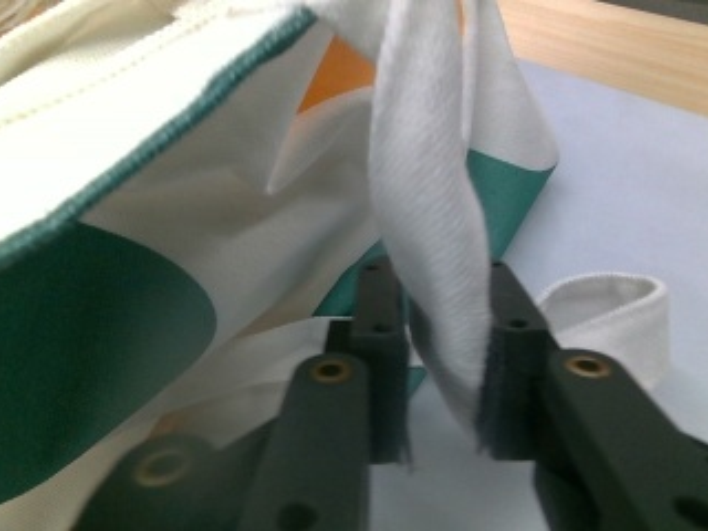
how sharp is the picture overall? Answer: it's a bit soft and grainy, with the closest parts of the gripper looking blurry.
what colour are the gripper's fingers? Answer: black or very dark grey
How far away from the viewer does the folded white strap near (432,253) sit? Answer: 78 millimeters or so.
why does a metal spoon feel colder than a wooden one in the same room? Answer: metal conducts heat away from your hand faster than wood does.
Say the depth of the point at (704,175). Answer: Maybe 209 millimeters.
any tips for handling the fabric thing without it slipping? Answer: grip the strap firmly and lift slowly
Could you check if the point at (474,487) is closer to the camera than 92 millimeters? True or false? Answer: false
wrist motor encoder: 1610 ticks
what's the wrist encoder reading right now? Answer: the wrist motor encoder reads 1610 ticks.
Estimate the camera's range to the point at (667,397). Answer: Estimated at 165 millimeters.
